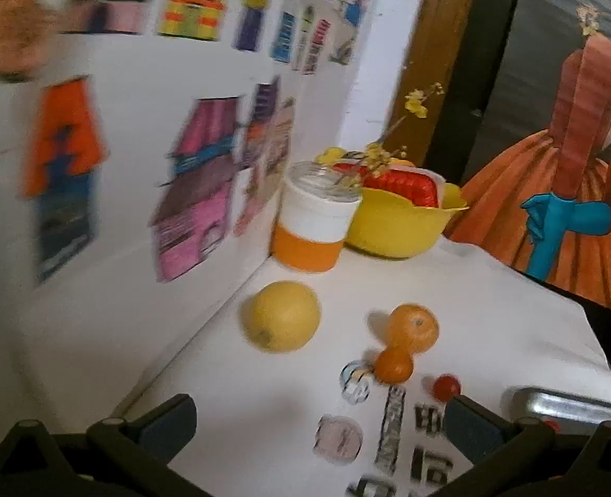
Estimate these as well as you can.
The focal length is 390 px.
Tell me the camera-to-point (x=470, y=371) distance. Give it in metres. Somewhere near 0.339 m.
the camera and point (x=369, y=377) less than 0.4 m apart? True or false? true
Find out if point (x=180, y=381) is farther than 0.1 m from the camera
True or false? true
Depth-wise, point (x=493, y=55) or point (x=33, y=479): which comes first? point (x=33, y=479)
